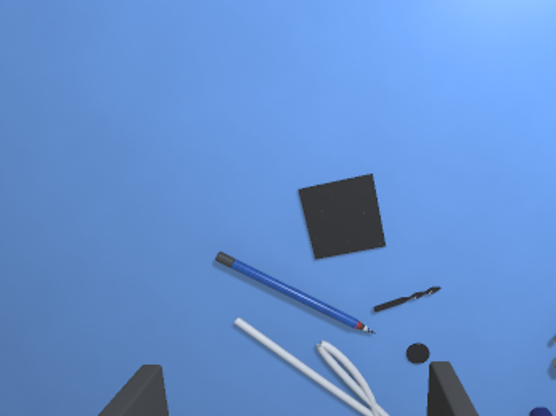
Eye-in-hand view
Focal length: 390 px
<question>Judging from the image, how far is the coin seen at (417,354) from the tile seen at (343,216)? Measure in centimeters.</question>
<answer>13.5 centimetres</answer>
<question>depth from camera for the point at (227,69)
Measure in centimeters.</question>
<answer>29.1 centimetres</answer>
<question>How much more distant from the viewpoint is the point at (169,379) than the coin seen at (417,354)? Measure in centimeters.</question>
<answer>5.4 centimetres</answer>
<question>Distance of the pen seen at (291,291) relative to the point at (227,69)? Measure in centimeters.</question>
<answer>16.9 centimetres</answer>
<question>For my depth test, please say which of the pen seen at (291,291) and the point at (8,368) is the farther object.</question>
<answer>the point at (8,368)</answer>
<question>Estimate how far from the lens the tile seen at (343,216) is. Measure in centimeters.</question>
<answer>29.2 centimetres</answer>
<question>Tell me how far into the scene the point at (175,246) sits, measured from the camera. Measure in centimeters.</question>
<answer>32.7 centimetres</answer>
